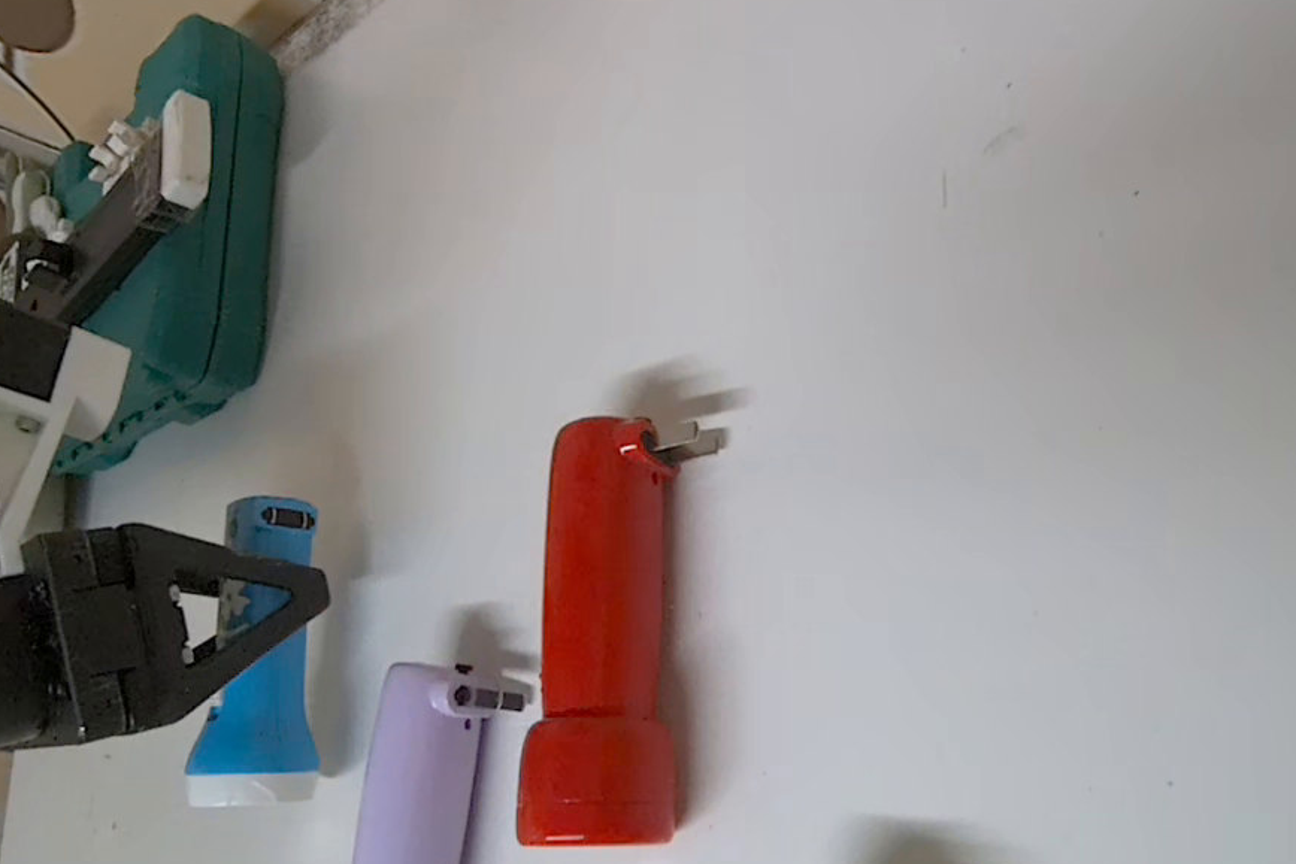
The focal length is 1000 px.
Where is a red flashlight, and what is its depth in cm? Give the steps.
Position in the image: (593, 758)
Edges: (589, 843), (640, 419)
Size in pixels = √((640 − 589)² + (843 − 419)²) = 427 px
Physical size ≈ 11.7 cm
Distance = focal length × physical size / size in pixels = 1000 × 11.7 / 427 = 27.4 cm
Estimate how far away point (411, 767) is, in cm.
34.4
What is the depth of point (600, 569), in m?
0.300
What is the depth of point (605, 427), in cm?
31.2
